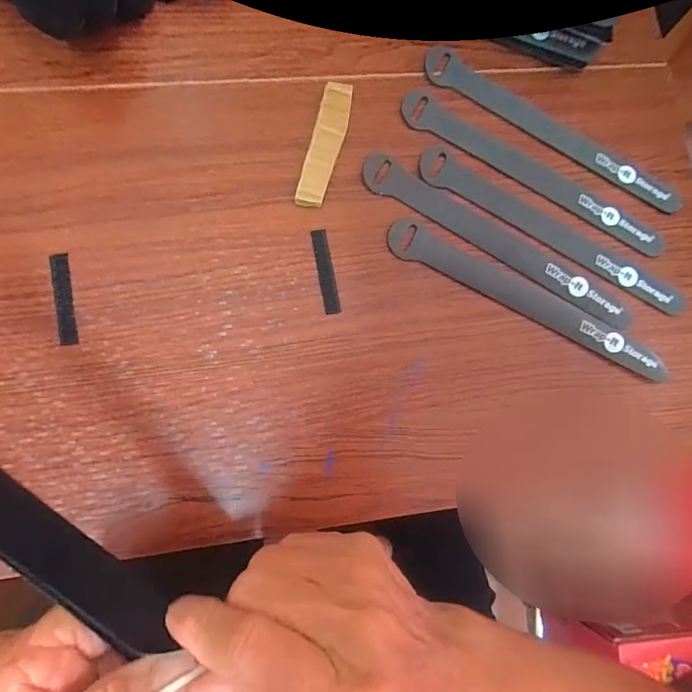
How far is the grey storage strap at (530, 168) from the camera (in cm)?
29.5
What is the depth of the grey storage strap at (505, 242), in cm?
28.3
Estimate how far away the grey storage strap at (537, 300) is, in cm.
27.9
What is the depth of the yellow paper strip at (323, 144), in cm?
28.0
